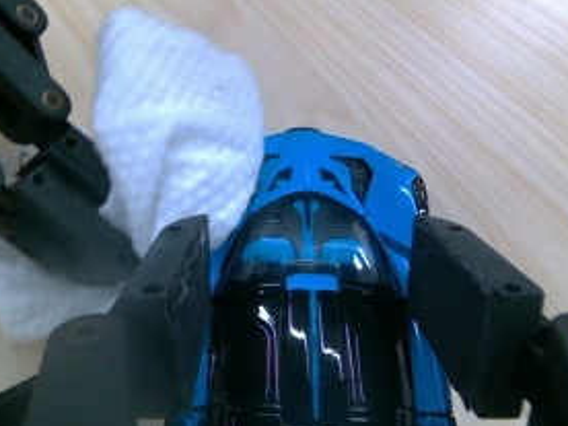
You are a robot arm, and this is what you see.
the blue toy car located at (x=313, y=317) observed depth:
92 mm.
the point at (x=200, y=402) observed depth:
82 mm.
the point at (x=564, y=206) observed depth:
152 mm.
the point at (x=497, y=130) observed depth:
169 mm.
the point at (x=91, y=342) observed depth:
57 mm.
